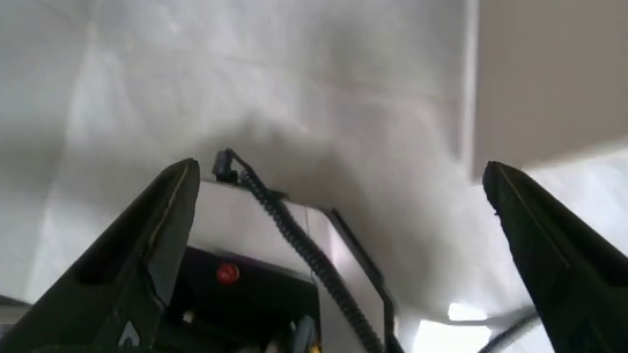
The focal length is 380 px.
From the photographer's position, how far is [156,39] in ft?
2.835

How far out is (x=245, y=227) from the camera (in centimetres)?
52.0

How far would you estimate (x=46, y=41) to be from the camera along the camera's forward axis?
31.73 inches

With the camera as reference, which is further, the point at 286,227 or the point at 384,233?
the point at 384,233

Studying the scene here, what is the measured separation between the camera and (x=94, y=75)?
2.937 ft

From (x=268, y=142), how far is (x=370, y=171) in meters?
0.216

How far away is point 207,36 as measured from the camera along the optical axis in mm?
833

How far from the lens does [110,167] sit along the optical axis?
0.878m

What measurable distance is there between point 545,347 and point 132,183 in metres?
0.872

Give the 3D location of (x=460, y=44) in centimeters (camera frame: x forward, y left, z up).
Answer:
(69.6, -26.9, 24.1)

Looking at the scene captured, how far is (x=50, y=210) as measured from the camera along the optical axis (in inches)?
35.88

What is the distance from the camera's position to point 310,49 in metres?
0.773

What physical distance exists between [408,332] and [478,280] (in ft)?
0.508

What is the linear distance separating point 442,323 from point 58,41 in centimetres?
97.4

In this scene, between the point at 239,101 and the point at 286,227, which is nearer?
the point at 286,227

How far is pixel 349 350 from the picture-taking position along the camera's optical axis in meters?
0.462

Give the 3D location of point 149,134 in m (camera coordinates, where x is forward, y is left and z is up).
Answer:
(0.855, 0.368, 0.092)

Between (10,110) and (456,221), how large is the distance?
90.5cm

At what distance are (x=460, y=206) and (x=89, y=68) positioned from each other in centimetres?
87.7

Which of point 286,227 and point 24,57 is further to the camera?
point 24,57

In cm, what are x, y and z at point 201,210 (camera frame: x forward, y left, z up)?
(54.4, 16.0, -4.9)
